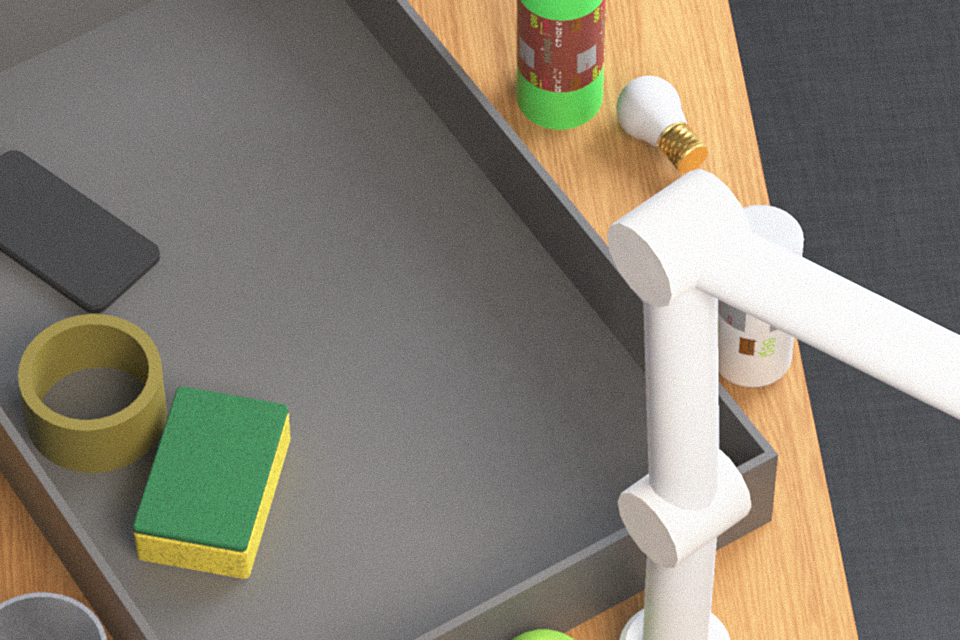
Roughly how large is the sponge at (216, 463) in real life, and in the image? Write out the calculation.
Actual size ≈ 11.8 cm
Endpoints: (186, 567), (237, 396)
Size in pixels = √((237 − 186)² + (567 − 396)²) = 178 px
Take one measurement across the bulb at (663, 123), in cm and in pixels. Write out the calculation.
Actual size ≈ 7.4 cm
Endpoints: (626, 86), (702, 162)
Size in pixels = √((702 − 626)² + (162 − 86)²) = 107 px
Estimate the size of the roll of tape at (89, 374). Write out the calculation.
Actual size ≈ 10.4 cm
Endpoints: (82, 315), (102, 471)
Size in pixels = √((102 − 82)² + (471 − 315)²) = 157 px
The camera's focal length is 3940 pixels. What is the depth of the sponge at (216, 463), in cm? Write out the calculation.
Distance = focal length × actual size ÷ size in pixels = 3940 × 11.8 ÷ 178 = 261.2 cm
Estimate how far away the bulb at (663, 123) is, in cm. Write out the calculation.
Distance = focal length × actual size ÷ size in pixels = 3940 × 7.4 ÷ 107 = 272.5 cm
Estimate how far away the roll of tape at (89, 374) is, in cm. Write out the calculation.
Distance = focal length × actual size ÷ size in pixels = 3940 × 10.4 ÷ 157 = 261.0 cm
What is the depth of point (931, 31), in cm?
392.2
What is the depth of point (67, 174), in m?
2.693
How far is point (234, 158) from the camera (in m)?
2.701
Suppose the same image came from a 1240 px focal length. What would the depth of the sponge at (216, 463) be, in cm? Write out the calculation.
Distance = focal length × actual size ÷ size in pixels = 1240 × 11.8 ÷ 178 = 82.2 cm
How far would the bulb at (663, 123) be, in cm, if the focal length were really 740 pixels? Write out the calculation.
Distance = focal length × actual size ÷ size in pixels = 740 × 7.4 ÷ 107 = 51.2 cm
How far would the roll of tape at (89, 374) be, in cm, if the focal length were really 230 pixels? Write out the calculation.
Distance = focal length × actual size ÷ size in pixels = 230 × 10.4 ÷ 157 = 15.2 cm
